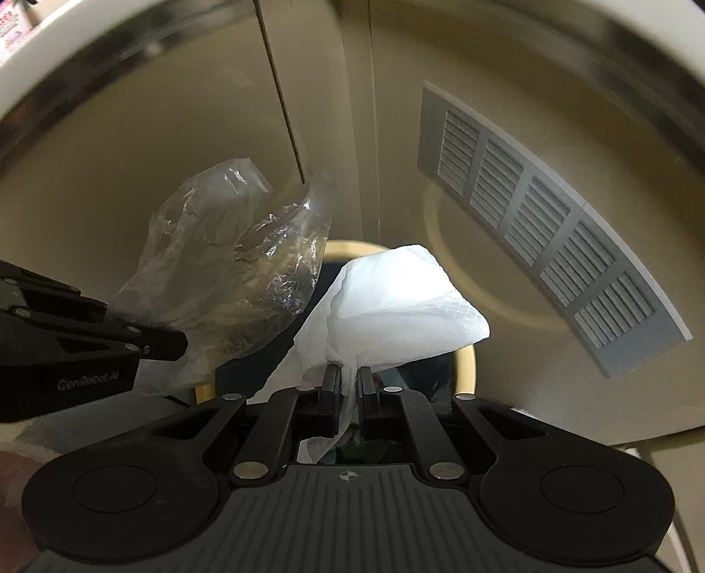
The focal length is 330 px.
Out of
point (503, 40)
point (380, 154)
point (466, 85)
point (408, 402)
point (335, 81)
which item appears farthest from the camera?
point (380, 154)

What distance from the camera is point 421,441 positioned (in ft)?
0.223

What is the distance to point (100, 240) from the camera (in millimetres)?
248

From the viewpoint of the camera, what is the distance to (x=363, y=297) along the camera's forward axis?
16.9 centimetres

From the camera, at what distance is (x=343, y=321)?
0.154 metres

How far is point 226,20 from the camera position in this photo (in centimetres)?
17.6

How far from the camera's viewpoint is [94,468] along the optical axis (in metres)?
0.043

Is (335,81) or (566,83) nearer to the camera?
(566,83)

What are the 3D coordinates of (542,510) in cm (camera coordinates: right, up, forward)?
(3.2, -3.7, 3.9)

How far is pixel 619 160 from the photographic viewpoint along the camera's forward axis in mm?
108

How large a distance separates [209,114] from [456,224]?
228mm

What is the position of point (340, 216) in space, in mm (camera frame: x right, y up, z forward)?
(-16, 94, 444)

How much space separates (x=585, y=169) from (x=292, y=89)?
245 millimetres

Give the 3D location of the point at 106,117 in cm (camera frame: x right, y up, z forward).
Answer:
(-18.4, 12.9, 17.6)

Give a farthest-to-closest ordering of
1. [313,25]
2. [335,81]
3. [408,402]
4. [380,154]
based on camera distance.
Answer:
1. [380,154]
2. [335,81]
3. [313,25]
4. [408,402]

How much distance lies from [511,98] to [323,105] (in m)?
0.202

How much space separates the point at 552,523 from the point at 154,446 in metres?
0.076

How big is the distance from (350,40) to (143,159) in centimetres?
20.2

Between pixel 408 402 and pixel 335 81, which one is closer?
pixel 408 402

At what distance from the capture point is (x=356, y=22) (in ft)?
0.680

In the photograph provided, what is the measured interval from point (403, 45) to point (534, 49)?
0.109m

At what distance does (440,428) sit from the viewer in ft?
0.243

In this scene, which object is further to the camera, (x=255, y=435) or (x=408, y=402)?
(x=408, y=402)
